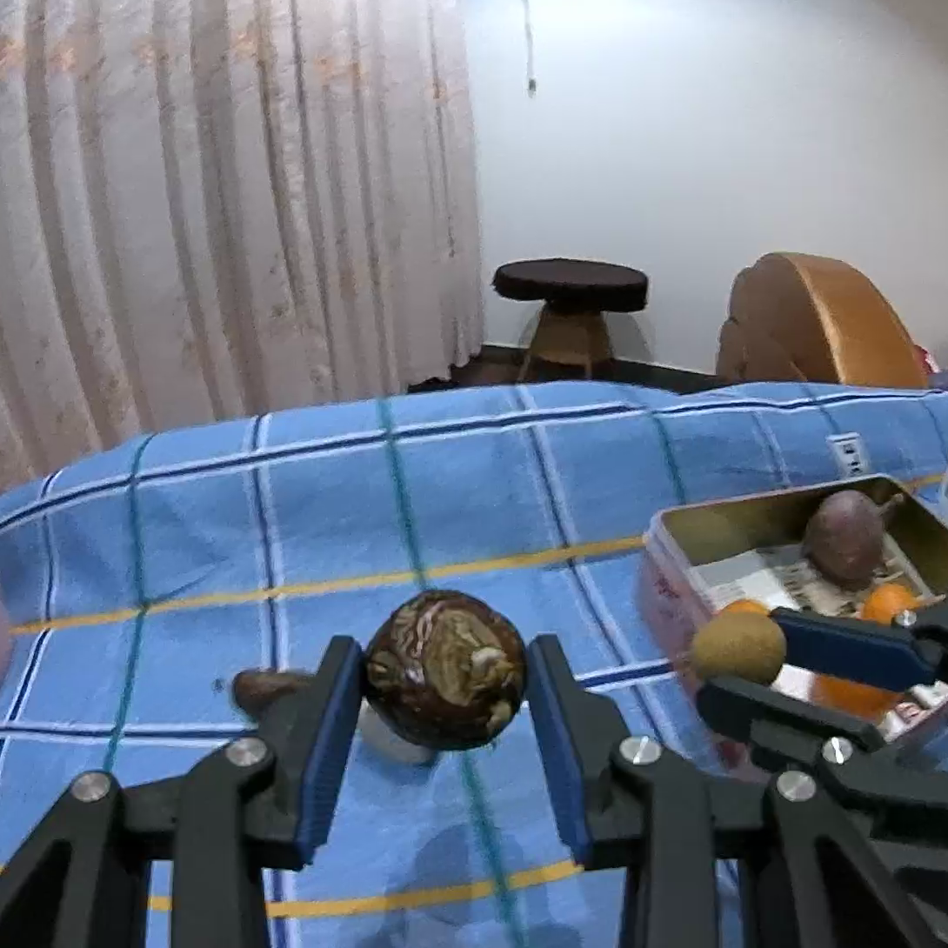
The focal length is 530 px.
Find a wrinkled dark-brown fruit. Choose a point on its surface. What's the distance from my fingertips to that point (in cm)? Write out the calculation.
Where the fingertips would meet: at (443, 655), depth ≈ 13.1 cm
Wrinkled dark-brown fruit: at (447, 665), depth ≈ 11.0 cm
Ahead = object depth − fingertip depth = 11.0 − 13.1 = -2.1 cm
Right of the fingertips ≈ 0.1 cm
Down from the fingertips ≈ -0.3 cm
Total distance = √(ahead² + right² + down²) = √((-2.1)² + 0.1² + (-0.3)²) = 2.1 cm
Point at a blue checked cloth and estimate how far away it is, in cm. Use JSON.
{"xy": [234, 544], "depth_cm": 27.0}
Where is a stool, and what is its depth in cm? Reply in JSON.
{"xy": [577, 292], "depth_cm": 171.6}
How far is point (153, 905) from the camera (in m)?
0.13
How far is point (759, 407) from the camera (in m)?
0.30
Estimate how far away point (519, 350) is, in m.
2.43
